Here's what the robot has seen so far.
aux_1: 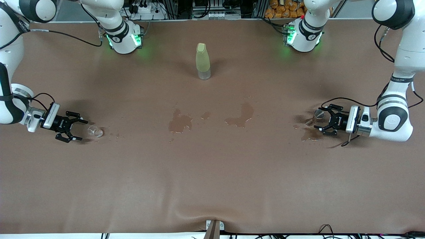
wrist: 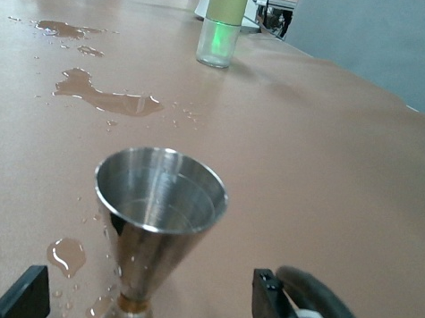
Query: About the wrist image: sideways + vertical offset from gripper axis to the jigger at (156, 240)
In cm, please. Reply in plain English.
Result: The in-plane displacement between the gripper axis and the jigger at (156, 240) amounts to 0.5 centimetres to the right and 3.9 centimetres up.
